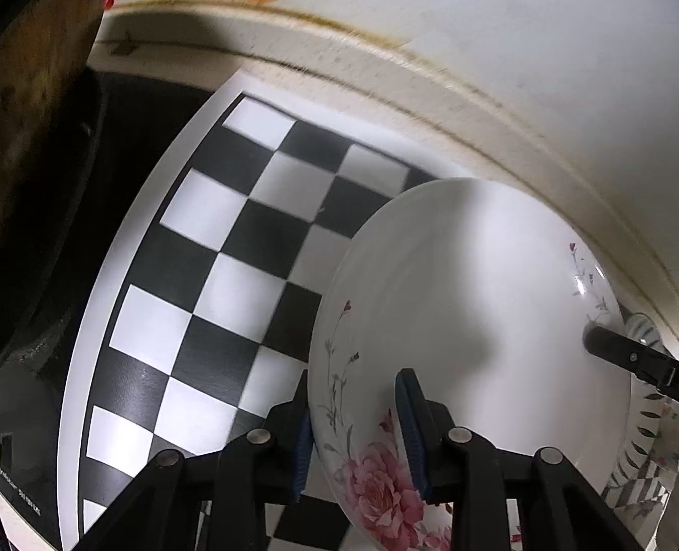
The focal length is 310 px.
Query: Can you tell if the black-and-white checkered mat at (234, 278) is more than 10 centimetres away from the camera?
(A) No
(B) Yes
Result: B
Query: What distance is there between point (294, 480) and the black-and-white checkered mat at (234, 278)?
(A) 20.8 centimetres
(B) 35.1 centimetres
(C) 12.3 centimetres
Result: C
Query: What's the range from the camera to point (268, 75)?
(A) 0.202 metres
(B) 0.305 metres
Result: A
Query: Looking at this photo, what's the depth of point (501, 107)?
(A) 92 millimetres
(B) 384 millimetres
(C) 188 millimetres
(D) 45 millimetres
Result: C
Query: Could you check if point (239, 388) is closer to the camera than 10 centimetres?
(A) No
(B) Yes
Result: A
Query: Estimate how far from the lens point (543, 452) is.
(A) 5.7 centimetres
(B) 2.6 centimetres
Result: A
